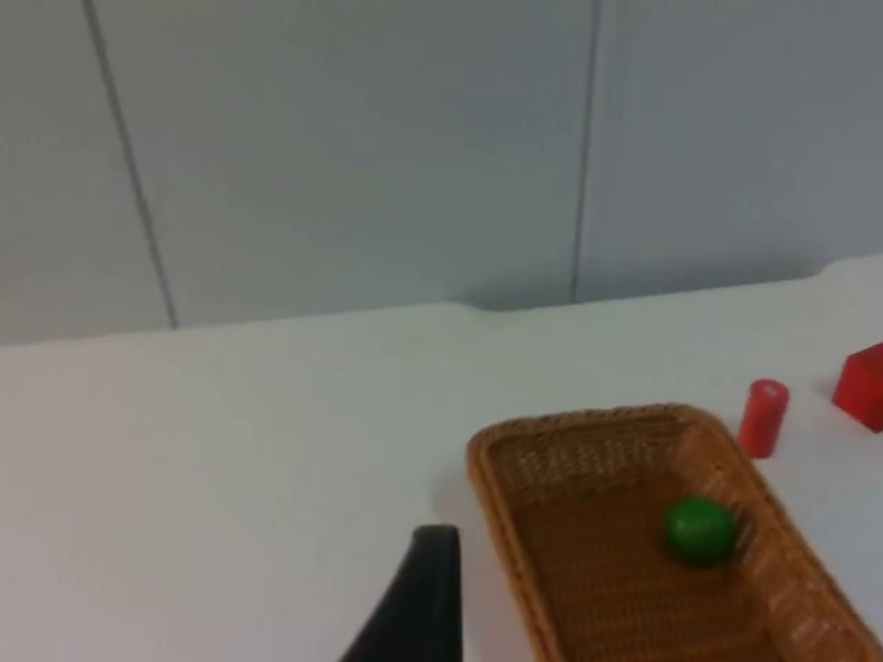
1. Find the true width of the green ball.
1.7 inches
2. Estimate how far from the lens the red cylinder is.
25.8 inches
